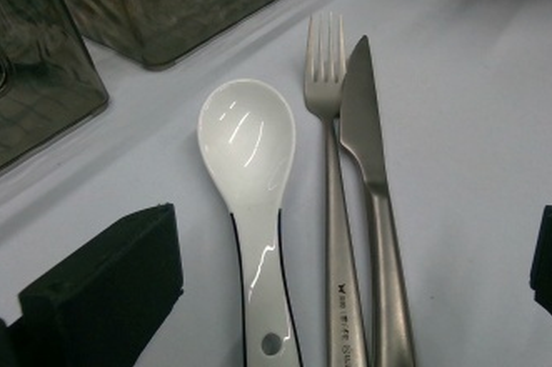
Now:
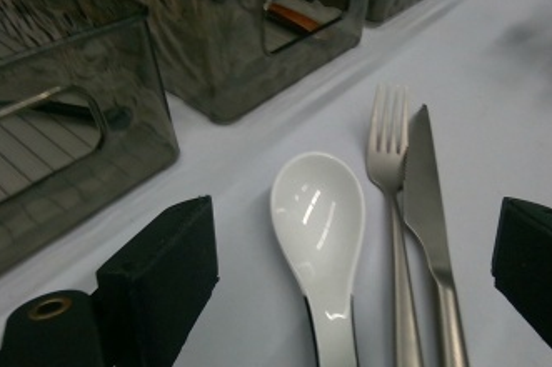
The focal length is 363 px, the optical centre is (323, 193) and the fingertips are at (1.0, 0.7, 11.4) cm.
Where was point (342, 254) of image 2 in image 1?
[272, 171]
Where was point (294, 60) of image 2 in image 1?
[230, 4]
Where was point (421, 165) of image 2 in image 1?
[358, 89]
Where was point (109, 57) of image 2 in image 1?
out of view
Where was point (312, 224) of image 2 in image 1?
[239, 143]
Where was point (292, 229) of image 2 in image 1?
[218, 147]
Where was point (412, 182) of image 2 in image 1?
[349, 105]
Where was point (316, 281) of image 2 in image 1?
[243, 198]
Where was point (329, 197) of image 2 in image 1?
[258, 117]
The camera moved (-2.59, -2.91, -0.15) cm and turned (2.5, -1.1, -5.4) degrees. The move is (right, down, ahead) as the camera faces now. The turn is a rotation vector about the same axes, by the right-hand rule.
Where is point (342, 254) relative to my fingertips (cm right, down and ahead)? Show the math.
In image 1: (272, 171)
Lens distortion: small
With the camera's turn undone = (272, 171) rotated by (-2.5, 1.1, 5.4) degrees = (281, 183)
Parallax in y = 183 − 254 = -71 px
Pixels from centre = 183 − 193 = -10 px
Depth = (focal length × move down − pixels from centre × move ahead) ÷ parallax = (363 × (-2.91) − (-10) × (-0.15)) ÷ (-71) = (-1056.33 − 1.5) ÷ (-71) = -1057.83 ÷ (-71) = 14.9 cm
Right of the camera = (x − centre x) × depth ÷ focal length = (342 − 323) × 14.9 ÷ 363 = 0.8 cm
Down from the camera = (y − centre y) × depth ÷ focal length = (254 − 193) × 14.9 ÷ 363 = 2.5 cm
From the fingertips = (right, down, depth) − fingertips = (0.8, 2.5, 14.9) − (1.0, 0.7, 11.4) = (-0.2, 1.8, 3.5) cm
Would the fingertips close on that exact spot? no
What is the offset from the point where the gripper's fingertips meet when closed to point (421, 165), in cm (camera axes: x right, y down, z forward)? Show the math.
In image 1: (358, 89)
Lens distortion: small
With the camera's turn undone = (358, 89) rotated by (-2.5, 1.1, 5.4) degrees = (373, 110)
Parallax in y = 110 − 165 = -55 px
Pixels from centre = 110 − 193 = -83 px
Depth = (focal length × move down − pixels from centre × move ahead) ÷ parallax = (363 × (-2.91) − (-83) × (-0.15)) ÷ (-55) = (-1056.33 − 12.45) ÷ (-55) = -1068.78 ÷ (-55) = 19.4 cm
Right of the camera = (x − centre x) × depth ÷ focal length = (421 − 323) × 19.4 ÷ 363 = 5.2 cm
Down from the camera = (y − centre y) × depth ÷ focal length = (165 − 193) × 19.4 ÷ 363 = -1.5 cm
From the fingertips = (right, down, depth) − fingertips = (5.2, -1.5, 19.4) − (1.0, 0.7, 11.4) = (4.2, -2.2, 8.0) cm
Would the fingertips close on that exact spot? no
